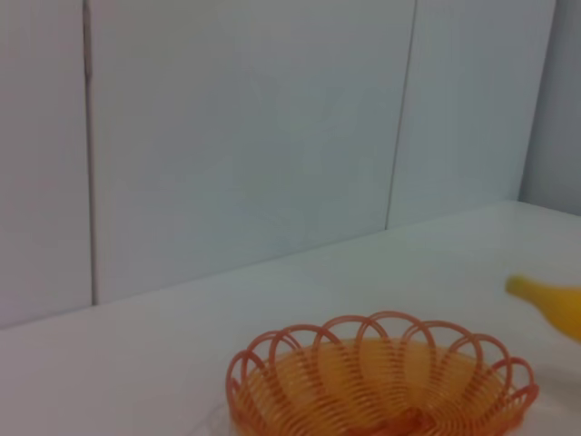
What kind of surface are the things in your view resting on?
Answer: They are on a plain white surface, like a tabletop.
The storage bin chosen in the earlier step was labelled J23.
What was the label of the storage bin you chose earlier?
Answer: J23
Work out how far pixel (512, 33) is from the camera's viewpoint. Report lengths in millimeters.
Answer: 793
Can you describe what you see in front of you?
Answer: I see a woven basket with a looped rim near the bottom of the view, resting on a pale surface. A blurry yellow object with a greenish tip, which looks like a banana, comes in from the right edge. Behind them are plain, light-coloured panels.
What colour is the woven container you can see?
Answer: Orange-brown
